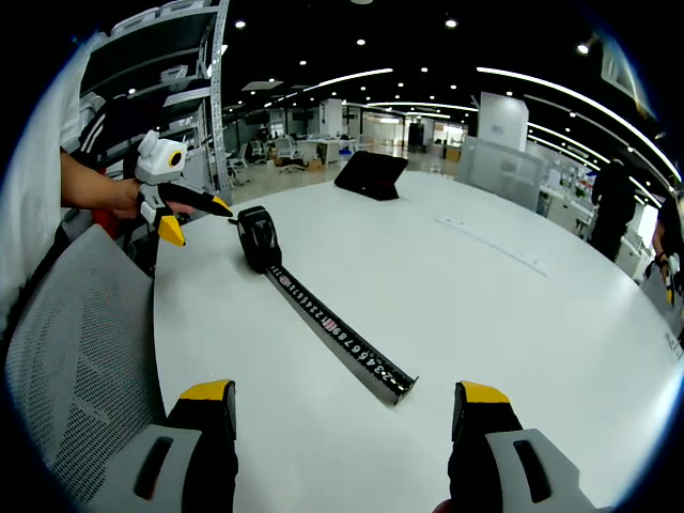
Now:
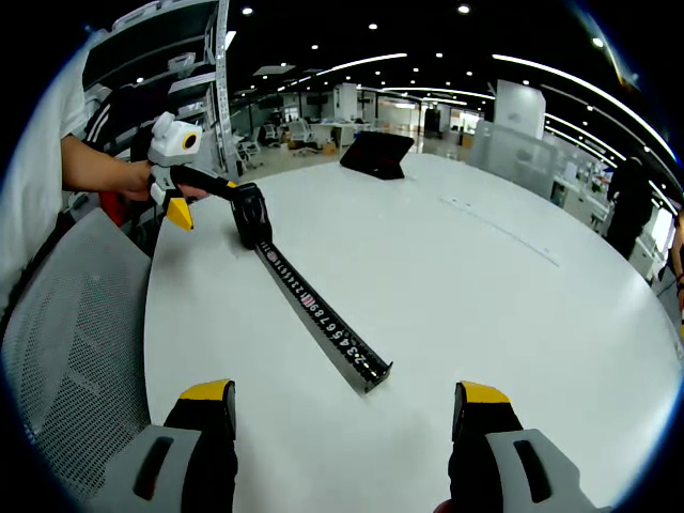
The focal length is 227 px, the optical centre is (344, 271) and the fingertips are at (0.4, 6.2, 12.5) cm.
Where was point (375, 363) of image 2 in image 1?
[401, 379]
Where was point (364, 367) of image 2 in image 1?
[392, 382]
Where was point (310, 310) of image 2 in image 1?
[333, 334]
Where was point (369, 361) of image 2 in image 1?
[395, 377]
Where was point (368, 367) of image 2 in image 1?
[395, 382]
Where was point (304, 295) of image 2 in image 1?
[324, 319]
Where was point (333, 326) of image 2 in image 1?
[358, 348]
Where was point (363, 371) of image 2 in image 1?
[392, 386]
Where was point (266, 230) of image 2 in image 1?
[276, 254]
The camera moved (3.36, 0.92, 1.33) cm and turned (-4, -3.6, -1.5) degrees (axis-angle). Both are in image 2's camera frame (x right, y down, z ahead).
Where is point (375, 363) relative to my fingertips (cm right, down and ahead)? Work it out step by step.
Same point in image 1: (401, 379)
Lens distortion: too large to triangulate
Estimated depth ≈ 16.1 cm
Right of the camera ≈ 2.4 cm
Down from the camera ≈ 7.0 cm
From the fingertips = (right, down, depth) − fingertips = (2.4, 7.0, 16.1) − (0.4, 6.2, 12.5) = (2.0, 0.8, 3.6) cm
Would the fingertips close on that exact spot? no
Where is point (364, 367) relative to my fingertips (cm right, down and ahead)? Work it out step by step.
Same point in image 1: (392, 382)
Lens distortion: too large to triangulate
Estimated depth ≈ 16.0 cm
Right of the camera ≈ 1.5 cm
Down from the camera ≈ 7.2 cm
From the fingertips = (right, down, depth) − fingertips = (1.5, 7.2, 16.0) − (0.4, 6.2, 12.5) = (1.1, 1.0, 3.5) cm
Would the fingertips close on that exact spot? no
